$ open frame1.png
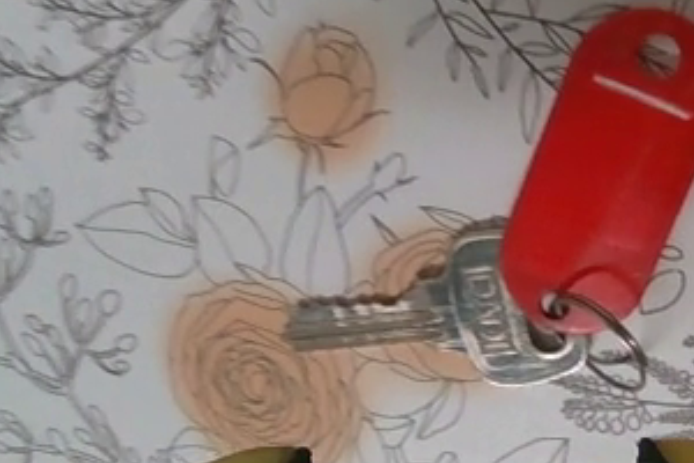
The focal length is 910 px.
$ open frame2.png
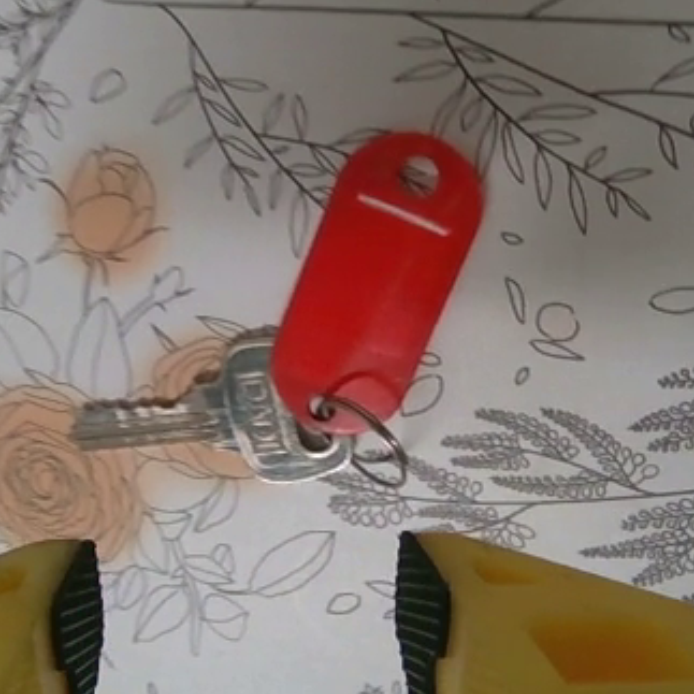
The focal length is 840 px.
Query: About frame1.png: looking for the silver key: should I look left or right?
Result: right
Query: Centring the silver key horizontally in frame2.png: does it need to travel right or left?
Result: right
